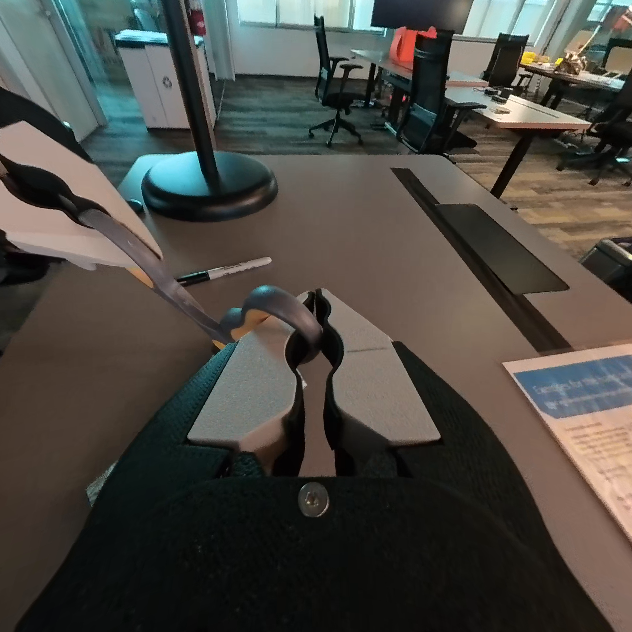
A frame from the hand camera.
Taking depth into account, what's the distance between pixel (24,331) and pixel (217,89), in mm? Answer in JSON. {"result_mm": 6342}
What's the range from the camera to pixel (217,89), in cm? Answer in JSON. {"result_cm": 484.1}
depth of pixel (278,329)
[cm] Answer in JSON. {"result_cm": 10.3}
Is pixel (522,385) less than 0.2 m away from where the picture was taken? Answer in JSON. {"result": false}
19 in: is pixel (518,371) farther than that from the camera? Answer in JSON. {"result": false}
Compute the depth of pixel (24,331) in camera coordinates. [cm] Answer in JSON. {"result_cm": 28.4}
